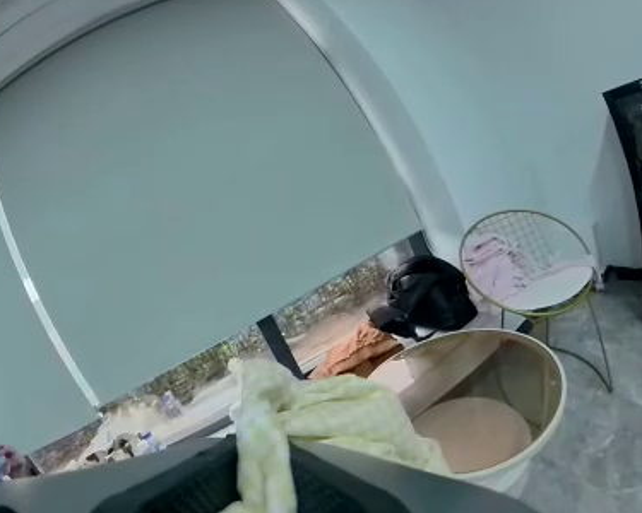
Q: how far the spot at (416, 134) from the spot at (384, 349)
(in centimetres)
A: 94.3
Q: Please tell me whether the spot at (173, 165) or the spot at (370, 320) is farther from the camera.
A: spot at (370, 320)
Q: the depth at the spot at (208, 171), in centimetres?
A: 99.9
Q: Estimate how far from the lens the spot at (76, 146) is. (in centimetres)
A: 80.1
Q: Let me know the depth of the spot at (416, 134). (in centimetres)
A: 116.5
Q: Can you estimate how far the spot at (76, 146) is from the spot at (370, 320), in centimetres?
A: 154.7
Q: How much is the distance from the spot at (173, 165) to the spot at (208, 171), in centimetres?
A: 14.7
